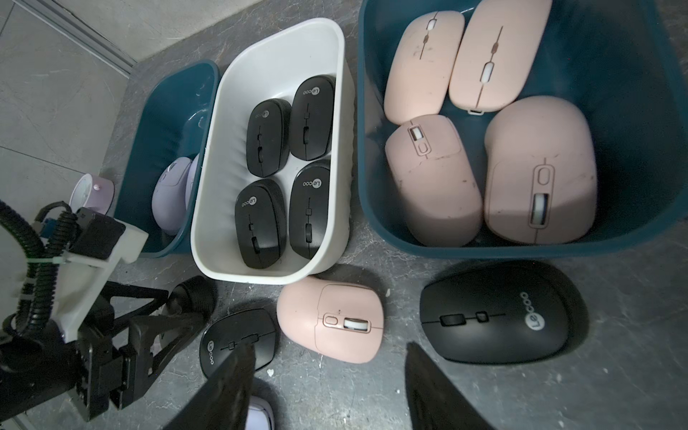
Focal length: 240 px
Q: To grab the matte black oval mouse seen at (495, 312) from the side while staying clear of the pink mouse seen at (330, 317), approach from its right or left side, camera's view?
A: right
Q: For someone standing behind the camera and facing the same way, is the matte black oval mouse seen at (495, 312) to their right or left of the pink mouse seen at (330, 317)?
A: right
